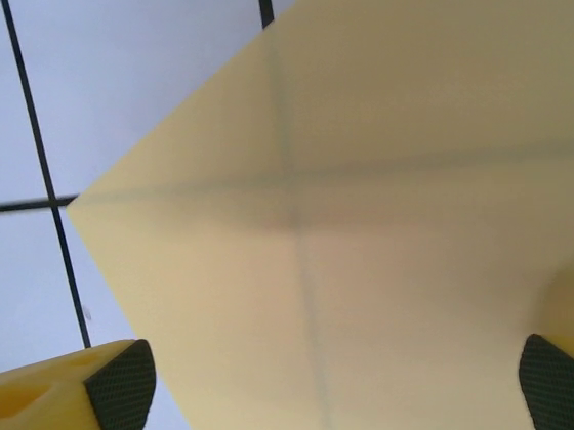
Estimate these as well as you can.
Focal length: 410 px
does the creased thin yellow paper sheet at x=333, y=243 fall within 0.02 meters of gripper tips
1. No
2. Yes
1. No
